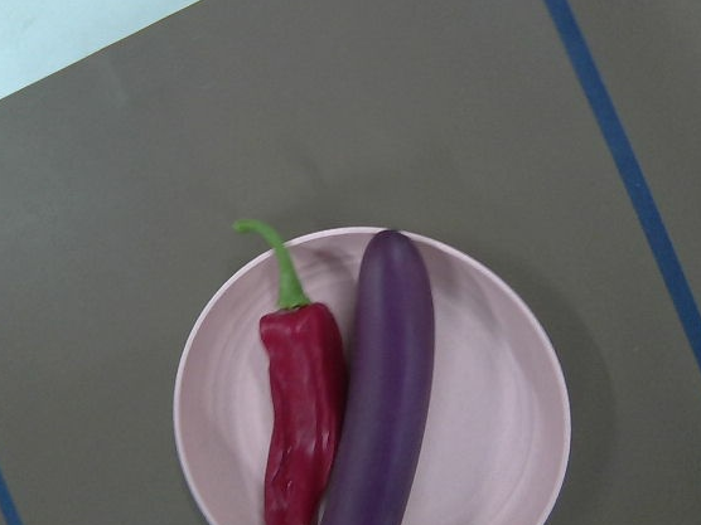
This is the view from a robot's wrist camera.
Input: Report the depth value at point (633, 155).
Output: 12.6 in.
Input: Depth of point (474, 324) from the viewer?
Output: 12.9 in.
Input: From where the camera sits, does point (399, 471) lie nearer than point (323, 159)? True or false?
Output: True.
